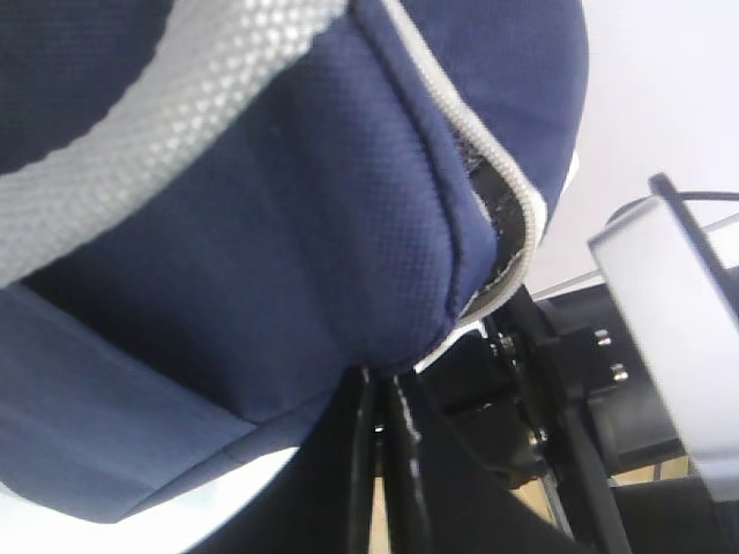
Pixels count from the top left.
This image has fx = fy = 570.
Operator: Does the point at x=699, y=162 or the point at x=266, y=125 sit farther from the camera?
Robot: The point at x=699, y=162.
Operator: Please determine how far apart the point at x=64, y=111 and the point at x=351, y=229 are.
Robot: 4.9 centimetres.
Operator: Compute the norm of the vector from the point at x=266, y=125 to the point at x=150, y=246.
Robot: 3.5 centimetres.
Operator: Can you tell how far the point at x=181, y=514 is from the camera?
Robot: 24.4 centimetres.
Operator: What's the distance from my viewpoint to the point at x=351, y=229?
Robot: 9.2 centimetres.
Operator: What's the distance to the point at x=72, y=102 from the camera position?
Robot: 9.0 centimetres.
